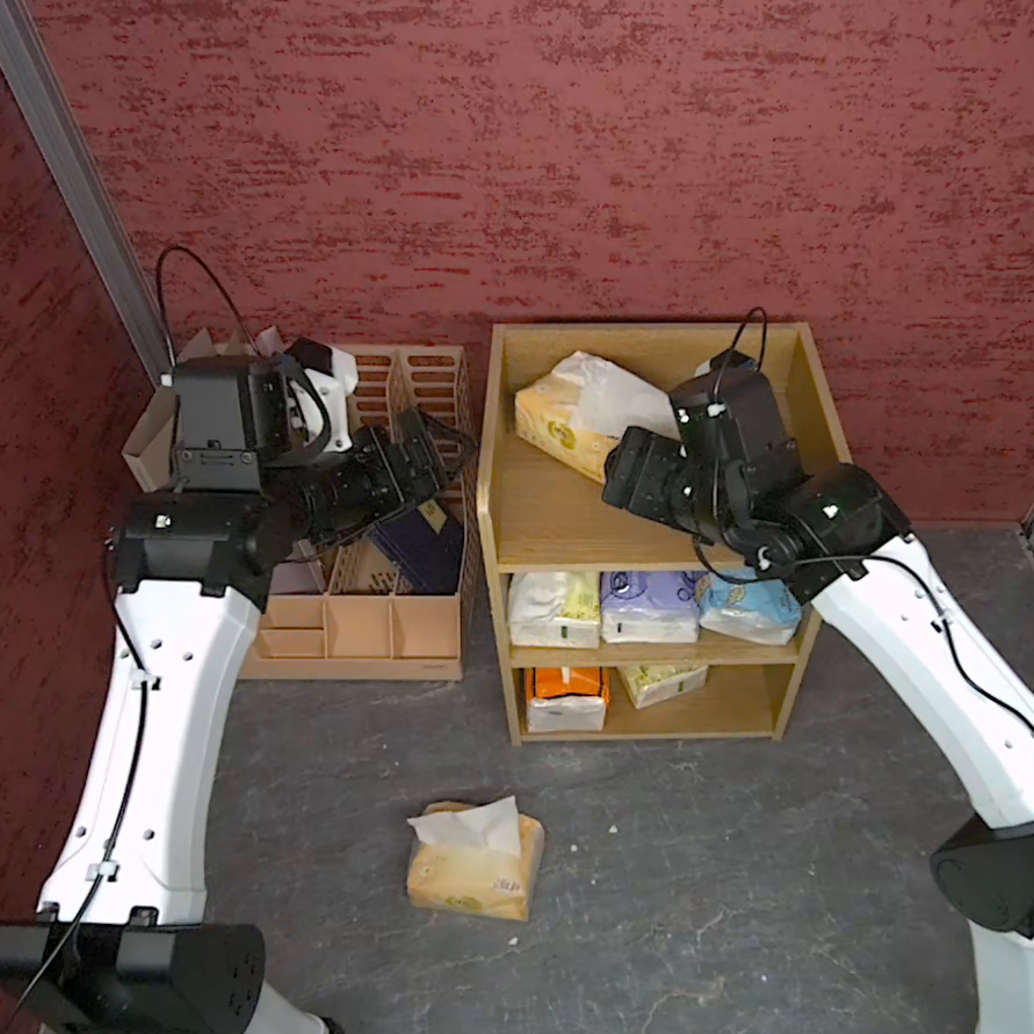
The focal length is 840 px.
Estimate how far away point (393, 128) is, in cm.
84.6
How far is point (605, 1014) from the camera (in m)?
0.82
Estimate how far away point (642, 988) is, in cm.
83.2
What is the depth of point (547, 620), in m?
0.84
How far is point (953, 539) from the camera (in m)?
1.23
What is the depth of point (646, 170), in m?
0.87
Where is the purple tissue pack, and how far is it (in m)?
(640, 607), 0.854 m
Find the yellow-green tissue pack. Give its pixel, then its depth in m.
(547, 607), 0.839 m
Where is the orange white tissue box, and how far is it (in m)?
(563, 700), 0.943 m
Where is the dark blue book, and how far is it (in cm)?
(426, 559), 108.5 cm
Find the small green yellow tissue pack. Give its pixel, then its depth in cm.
(673, 680), 98.9 cm
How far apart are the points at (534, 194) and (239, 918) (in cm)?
82.0
